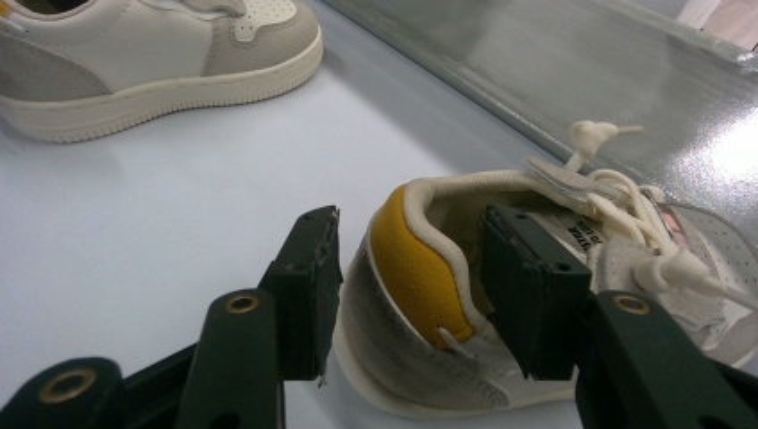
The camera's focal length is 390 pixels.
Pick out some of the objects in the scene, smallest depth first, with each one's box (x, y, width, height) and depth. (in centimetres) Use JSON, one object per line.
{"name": "white sneaker", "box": [334, 123, 424, 293], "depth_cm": 9.2}
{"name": "white sneaker", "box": [0, 0, 324, 141], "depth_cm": 15.8}
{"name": "gray metal tray", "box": [324, 0, 434, 247], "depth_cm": 27.7}

